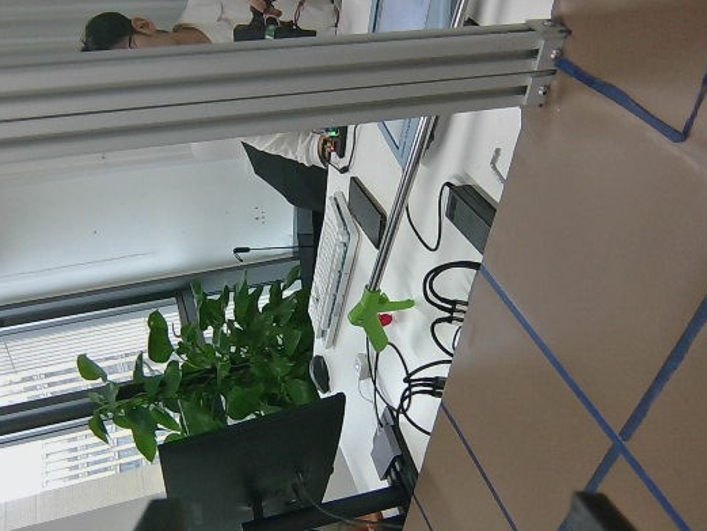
- What's the range from the camera to the surface at (447, 88)? No need to be exact.
- 50 cm
- camera distance: the surface at (577, 238) less than the surface at (421, 255)?
- Yes
- Quick one: depth of the surface at (350, 351)? No need to be exact.
- 145 cm
- what depth is the surface at (223, 120) at
No need to be exact.
- 45 cm
- which is deeper the surface at (342, 390) or the surface at (445, 129)
- The surface at (342, 390)
